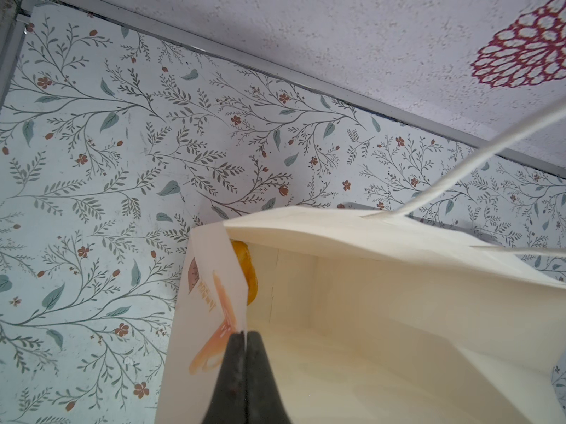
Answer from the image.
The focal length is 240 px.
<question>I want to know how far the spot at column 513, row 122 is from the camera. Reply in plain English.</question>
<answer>The spot at column 513, row 122 sits about 56.6 centimetres away.</answer>
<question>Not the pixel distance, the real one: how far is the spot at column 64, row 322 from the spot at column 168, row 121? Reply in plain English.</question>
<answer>It comes to 28.2 centimetres.</answer>
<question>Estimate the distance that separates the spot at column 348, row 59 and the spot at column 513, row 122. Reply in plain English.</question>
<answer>Around 38.8 centimetres, point to point.</answer>
